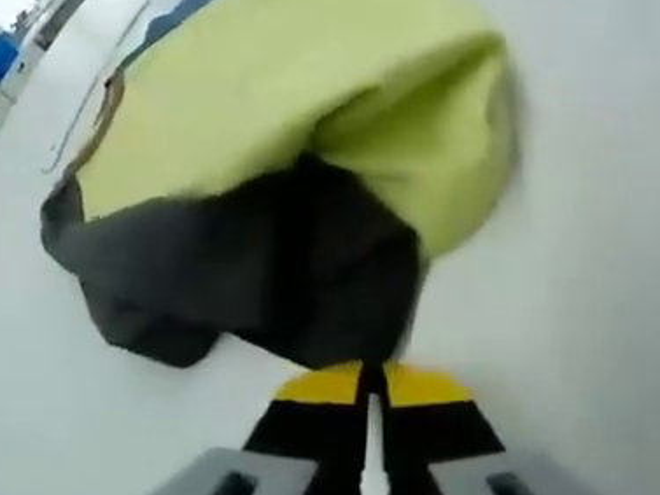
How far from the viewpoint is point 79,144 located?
0.307m

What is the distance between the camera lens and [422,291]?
0.133 meters

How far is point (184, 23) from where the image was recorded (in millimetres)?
290

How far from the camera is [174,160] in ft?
0.679

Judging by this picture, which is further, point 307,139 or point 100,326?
point 100,326

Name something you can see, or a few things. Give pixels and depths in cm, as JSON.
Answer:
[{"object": "garment", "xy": [300, 149], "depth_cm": 13.5}, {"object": "white tabletop", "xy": [632, 237], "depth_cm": 10.4}]

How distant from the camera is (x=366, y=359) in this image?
126mm

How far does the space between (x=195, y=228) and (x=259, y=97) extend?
0.094 m

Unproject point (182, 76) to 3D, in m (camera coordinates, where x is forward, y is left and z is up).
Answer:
(0.245, 0.116, 0.127)

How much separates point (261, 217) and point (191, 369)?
85 millimetres

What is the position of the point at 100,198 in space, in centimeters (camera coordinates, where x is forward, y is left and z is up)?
(23.7, 17.4, 3.2)

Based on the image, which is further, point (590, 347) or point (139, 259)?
point (139, 259)

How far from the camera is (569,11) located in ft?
0.466

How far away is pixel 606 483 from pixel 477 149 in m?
0.134

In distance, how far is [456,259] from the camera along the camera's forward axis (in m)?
0.131

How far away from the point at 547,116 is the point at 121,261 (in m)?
0.206

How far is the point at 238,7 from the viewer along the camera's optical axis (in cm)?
25.2

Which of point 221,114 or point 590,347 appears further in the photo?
point 221,114
